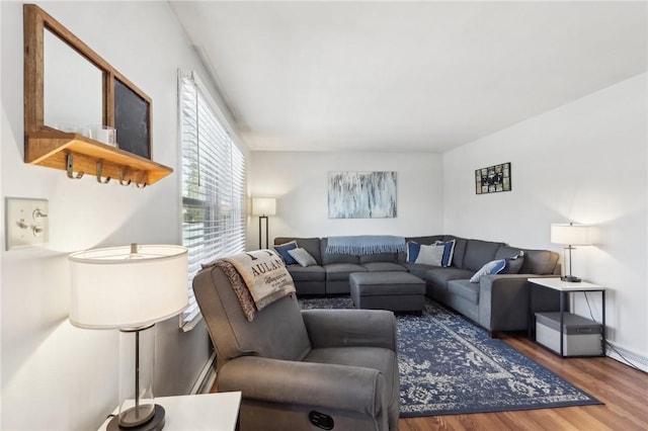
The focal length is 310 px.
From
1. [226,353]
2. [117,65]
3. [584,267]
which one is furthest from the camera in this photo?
[584,267]

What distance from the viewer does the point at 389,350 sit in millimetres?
1783

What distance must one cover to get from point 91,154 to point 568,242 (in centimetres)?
346

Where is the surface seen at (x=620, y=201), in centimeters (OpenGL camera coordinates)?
(255, 12, -263)

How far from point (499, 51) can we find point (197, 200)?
2321 millimetres

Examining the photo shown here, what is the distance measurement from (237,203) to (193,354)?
2076mm

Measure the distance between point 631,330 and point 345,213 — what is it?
371 cm

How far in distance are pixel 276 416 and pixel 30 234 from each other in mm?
1113

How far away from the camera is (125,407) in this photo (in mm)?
1047

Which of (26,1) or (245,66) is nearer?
(26,1)

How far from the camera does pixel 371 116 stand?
349 centimetres

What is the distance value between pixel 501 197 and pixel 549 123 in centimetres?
107

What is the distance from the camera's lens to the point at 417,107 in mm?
3207

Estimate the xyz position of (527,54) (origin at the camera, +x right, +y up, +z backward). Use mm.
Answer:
(1426, 1134, -2145)

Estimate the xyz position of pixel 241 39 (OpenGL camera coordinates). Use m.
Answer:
(-0.53, 1.14, -1.98)

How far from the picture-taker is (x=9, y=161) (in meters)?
0.71

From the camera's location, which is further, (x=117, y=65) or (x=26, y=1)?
(x=117, y=65)

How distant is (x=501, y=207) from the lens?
4078 millimetres

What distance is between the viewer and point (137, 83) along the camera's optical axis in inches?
52.0

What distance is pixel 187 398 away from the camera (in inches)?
44.1

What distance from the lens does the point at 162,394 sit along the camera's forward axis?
1.52m

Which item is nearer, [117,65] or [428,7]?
[117,65]

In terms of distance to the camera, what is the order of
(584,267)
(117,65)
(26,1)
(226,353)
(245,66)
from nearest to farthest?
(26,1) → (117,65) → (226,353) → (245,66) → (584,267)
